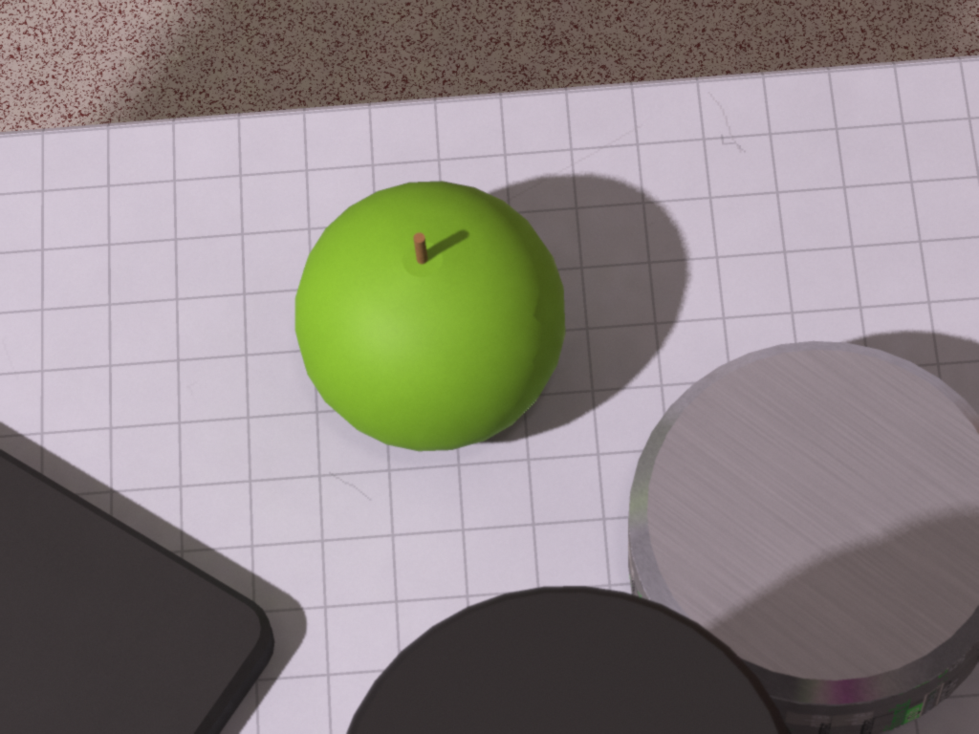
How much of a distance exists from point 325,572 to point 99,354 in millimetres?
79

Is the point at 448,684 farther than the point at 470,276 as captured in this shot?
No

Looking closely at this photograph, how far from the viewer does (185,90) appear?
5.905 ft

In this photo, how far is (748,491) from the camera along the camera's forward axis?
61.2cm

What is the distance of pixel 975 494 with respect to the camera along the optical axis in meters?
0.609

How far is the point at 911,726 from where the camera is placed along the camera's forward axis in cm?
62.4

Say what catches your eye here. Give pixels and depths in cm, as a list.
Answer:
- can (819, 529): 60.7 cm

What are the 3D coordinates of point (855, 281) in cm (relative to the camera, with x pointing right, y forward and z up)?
(8.7, 67.1, 2.0)

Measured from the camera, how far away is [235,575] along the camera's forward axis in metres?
0.646

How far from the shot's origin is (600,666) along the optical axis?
480 mm

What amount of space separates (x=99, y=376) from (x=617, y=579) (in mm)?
133

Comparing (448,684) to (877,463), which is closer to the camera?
(448,684)

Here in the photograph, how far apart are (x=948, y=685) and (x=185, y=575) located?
171 millimetres

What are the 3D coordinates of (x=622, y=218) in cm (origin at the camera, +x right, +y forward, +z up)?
(3.2, 68.1, 3.6)

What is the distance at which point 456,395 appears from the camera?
0.617 m

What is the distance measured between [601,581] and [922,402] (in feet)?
0.275

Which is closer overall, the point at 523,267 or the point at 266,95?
the point at 523,267

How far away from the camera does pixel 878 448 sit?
0.615 m
